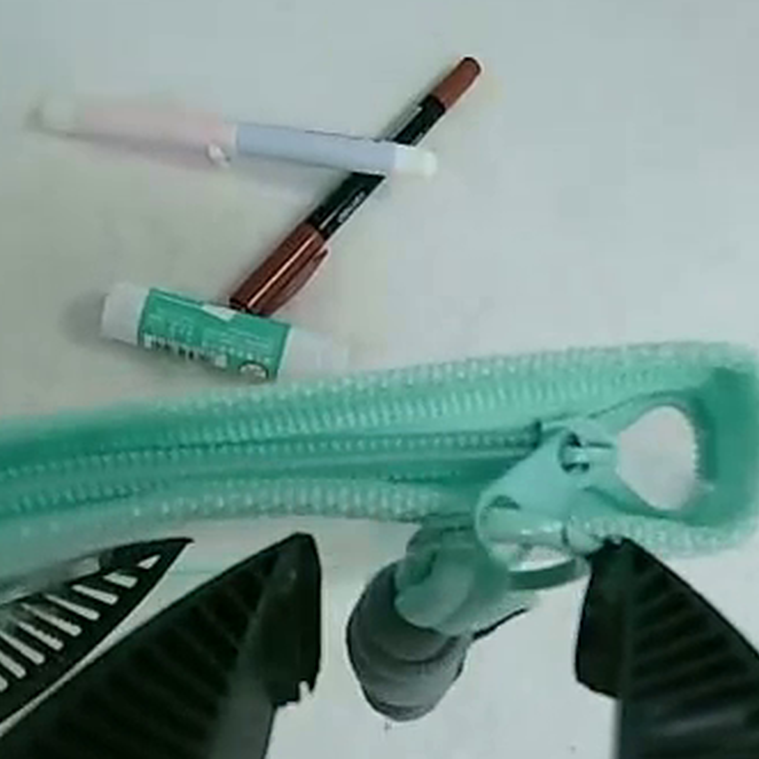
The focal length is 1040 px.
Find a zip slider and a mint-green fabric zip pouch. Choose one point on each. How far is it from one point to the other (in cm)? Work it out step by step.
Zip slider: at (530, 507), depth ≈ 12.6 cm
Mint-green fabric zip pouch: at (498, 441), depth ≈ 13.1 cm
Gap in the image plane ≈ 0.9 cm
Depth gap = 13.1 − 12.6 = 0.5 cm
Distance = √(gap in the image plane² + depth gap²) = √(0.9² + 0.5²) = 1.0 cm
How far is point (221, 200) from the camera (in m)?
0.381
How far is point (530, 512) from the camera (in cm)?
12.6
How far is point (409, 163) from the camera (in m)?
0.382
